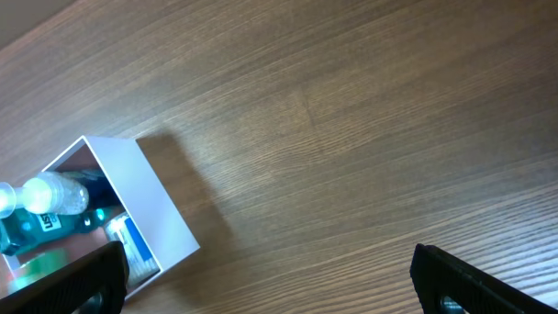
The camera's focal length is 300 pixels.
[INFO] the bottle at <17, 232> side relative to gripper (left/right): left
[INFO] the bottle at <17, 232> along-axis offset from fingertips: 8 inches
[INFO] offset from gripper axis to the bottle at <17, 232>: left by 12 inches, down by 6 inches
